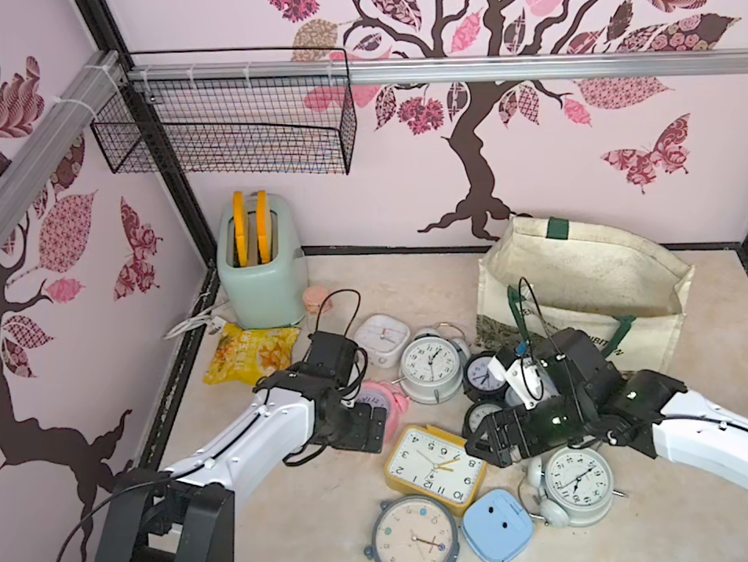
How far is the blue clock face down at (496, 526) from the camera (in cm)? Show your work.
Edge pixels: (473, 503), (520, 550)
Physical size ≈ 9.3 cm
Size in the image = sqrt((520 - 473)^2 + (550 - 503)^2) = 66 px
Focal length ≈ 570 px
Depth = focal length * physical size / size in the image = 570 * 9.3 / 66 = 80.3 cm
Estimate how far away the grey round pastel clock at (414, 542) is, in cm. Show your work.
Edge pixels: (373, 530), (456, 555)
Physical size ≈ 12.6 cm
Size in the image = sqrt((456 - 373)^2 + (555 - 530)^2) = 87 px
Depth = focal length * physical size / size in the image = 570 * 12.6 / 87 = 82.6 cm
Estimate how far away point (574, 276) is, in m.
1.02
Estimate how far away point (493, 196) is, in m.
1.20
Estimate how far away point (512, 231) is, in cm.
97.4
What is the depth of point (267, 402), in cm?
59.4
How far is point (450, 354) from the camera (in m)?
1.01
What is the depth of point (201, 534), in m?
0.43
